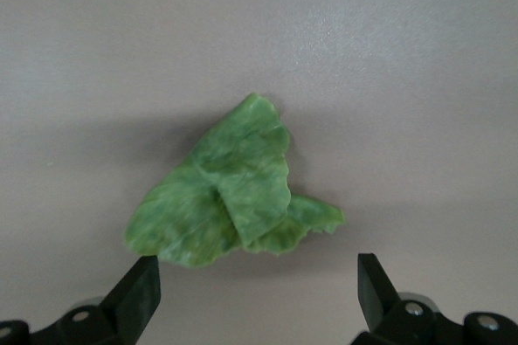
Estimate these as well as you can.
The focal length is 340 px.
1. What's the lateral misalignment of the green lettuce relative to the jaws?
2.4 centimeters to the left
2. How much up or down, in tool terms, separates the jaws' aim from the green lettuce?
1.4 centimeters up
3. Given the gripper's current pointing direction, how far ahead of the fingertips is the green lettuce?
roughly 5.2 centimeters
